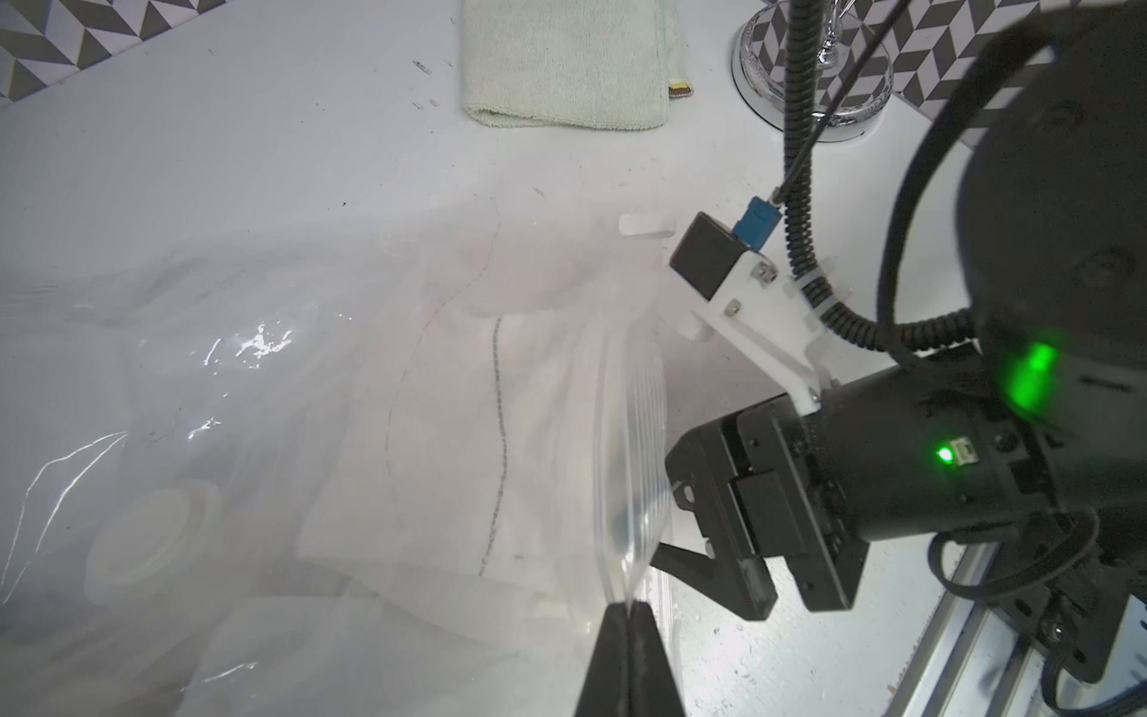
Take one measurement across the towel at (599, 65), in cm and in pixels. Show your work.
True span: about 19.3 cm
Edge pixels: (463, 65), (683, 65)
Span in the image = 683 - 463 = 220 px
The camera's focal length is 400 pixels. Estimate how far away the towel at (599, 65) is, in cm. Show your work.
Distance from the camera = focal length * true span / span in the image = 400 * 19.3 / 220 = 35.1 cm
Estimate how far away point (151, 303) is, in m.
0.257
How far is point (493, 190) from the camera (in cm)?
31.0
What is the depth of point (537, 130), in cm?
33.3
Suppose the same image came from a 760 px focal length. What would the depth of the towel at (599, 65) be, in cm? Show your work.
Distance from the camera = focal length * true span / span in the image = 760 * 19.3 / 220 = 66.7 cm
